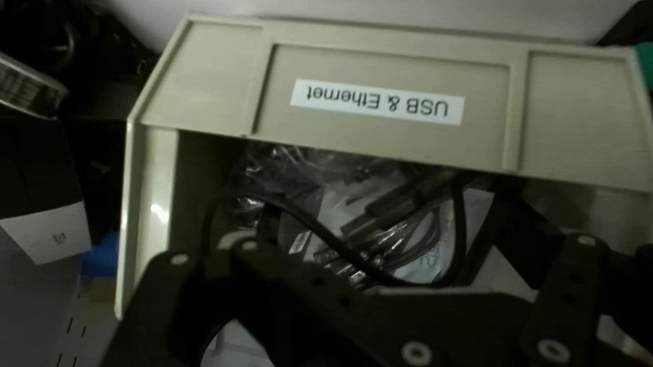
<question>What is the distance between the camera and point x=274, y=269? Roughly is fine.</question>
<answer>0.10 m</answer>
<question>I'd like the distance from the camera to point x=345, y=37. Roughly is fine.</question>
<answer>0.18 m</answer>
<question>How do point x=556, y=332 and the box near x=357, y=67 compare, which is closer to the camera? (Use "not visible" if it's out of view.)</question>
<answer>Point x=556, y=332</answer>
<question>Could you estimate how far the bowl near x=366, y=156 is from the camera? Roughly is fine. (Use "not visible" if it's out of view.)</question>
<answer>not visible</answer>
